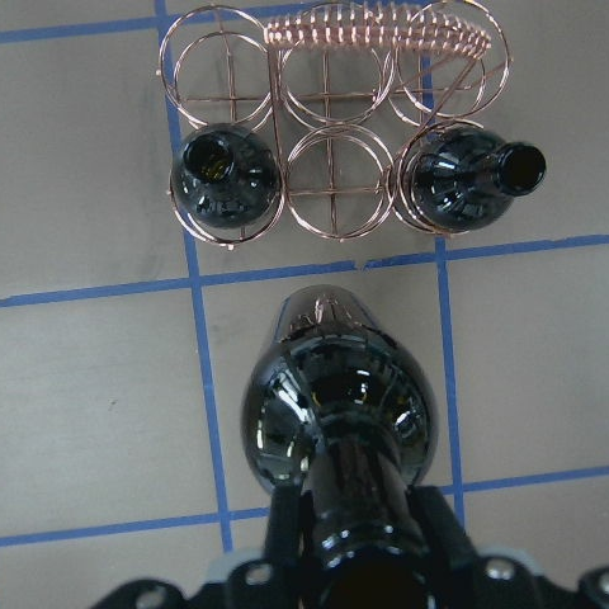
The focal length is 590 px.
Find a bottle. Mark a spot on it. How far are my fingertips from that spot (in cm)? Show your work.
Where the fingertips would meet: at (356, 516), depth: about 16.0 cm
Bottle: at (225, 168), depth: about 30.1 cm
Ahead = object depth - fingertip depth = 30.1 - 16.0 = 14.1 cm
Right of the fingertips: about -5.7 cm
Down from the fingertips: about -12.7 cm
Straight-line distance = sqrt(ahead^2 + right^2 + down^2) = sqrt(14.1^2 + (-5.7)^2 + (-12.7)^2) = 19.8 cm
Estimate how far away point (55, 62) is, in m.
0.530
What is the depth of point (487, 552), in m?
0.118
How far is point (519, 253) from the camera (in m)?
0.572
